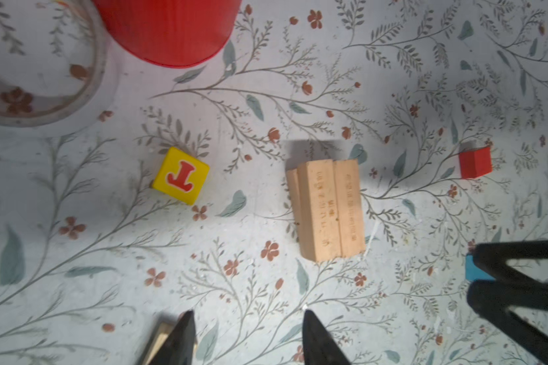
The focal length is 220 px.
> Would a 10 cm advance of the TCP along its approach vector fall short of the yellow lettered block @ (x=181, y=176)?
nope
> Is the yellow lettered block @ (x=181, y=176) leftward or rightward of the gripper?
left
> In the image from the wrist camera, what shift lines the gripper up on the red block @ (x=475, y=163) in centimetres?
26.6 cm to the right and 0.5 cm up
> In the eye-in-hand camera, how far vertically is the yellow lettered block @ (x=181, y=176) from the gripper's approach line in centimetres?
3.2 cm up
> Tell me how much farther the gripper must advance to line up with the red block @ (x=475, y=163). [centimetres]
around 18.2 cm
